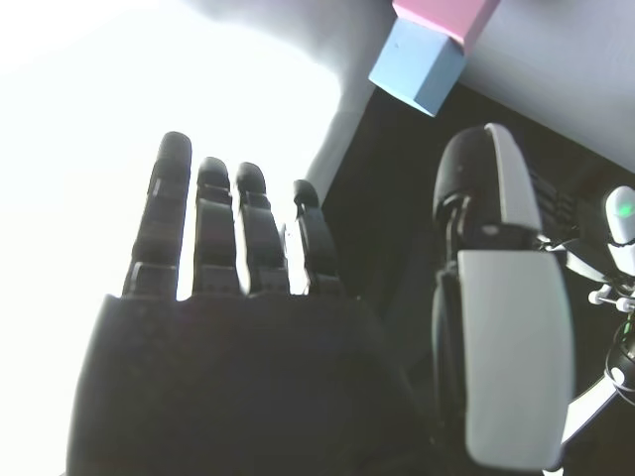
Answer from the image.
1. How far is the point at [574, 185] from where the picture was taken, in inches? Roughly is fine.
23 inches
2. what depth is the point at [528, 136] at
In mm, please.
609 millimetres
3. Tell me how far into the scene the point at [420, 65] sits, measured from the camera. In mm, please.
244 millimetres
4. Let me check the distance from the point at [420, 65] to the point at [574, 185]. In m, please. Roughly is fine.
0.55 metres
